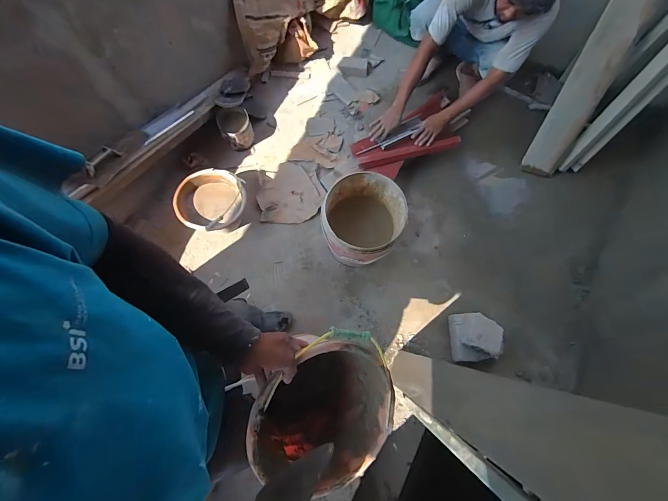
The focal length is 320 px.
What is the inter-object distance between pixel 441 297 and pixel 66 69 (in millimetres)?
1593

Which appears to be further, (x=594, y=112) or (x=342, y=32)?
(x=342, y=32)

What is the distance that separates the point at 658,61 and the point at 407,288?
1.345m

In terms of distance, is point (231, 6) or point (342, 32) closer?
point (231, 6)

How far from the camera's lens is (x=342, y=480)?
597 mm

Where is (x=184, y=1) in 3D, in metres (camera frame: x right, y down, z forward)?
(-0.608, -1.010, 1.288)

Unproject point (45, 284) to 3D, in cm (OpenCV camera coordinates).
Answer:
(-19.0, 2.2, 20.9)

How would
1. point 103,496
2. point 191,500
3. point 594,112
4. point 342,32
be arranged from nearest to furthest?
1. point 103,496
2. point 191,500
3. point 594,112
4. point 342,32

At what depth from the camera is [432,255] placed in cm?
149.8

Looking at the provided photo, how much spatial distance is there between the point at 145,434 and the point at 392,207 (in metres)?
1.100

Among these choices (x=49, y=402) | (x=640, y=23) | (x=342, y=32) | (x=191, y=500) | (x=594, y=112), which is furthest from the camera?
(x=342, y=32)

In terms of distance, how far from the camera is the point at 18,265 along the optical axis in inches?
7.67

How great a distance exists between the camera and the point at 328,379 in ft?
2.511

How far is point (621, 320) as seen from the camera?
1.302 m

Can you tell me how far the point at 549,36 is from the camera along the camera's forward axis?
1455mm

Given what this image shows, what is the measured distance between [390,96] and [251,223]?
99.7 centimetres

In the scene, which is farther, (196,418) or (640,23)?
(640,23)

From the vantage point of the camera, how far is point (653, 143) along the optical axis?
1489mm

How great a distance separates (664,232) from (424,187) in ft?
3.285

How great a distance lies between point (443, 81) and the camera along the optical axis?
1685 mm

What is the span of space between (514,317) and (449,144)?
2.832 feet

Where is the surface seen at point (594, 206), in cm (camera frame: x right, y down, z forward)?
(125.6, -21.3, 153.2)

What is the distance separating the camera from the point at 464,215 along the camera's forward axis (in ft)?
5.052
